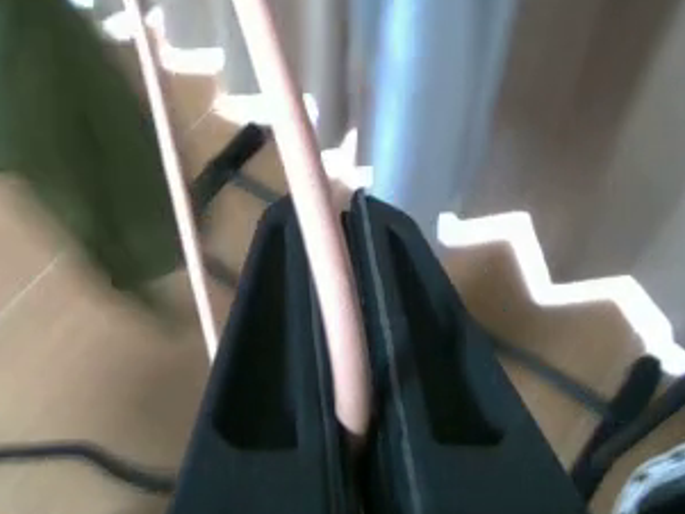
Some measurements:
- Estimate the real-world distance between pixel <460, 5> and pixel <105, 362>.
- 0.909 meters
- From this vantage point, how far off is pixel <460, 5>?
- 0.377 meters
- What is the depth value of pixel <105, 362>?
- 1.125 meters
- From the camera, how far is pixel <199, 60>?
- 1.306 meters
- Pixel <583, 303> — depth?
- 1.136 meters
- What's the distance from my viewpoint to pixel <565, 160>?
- 0.999 meters
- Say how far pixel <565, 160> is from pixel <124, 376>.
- 0.708 meters
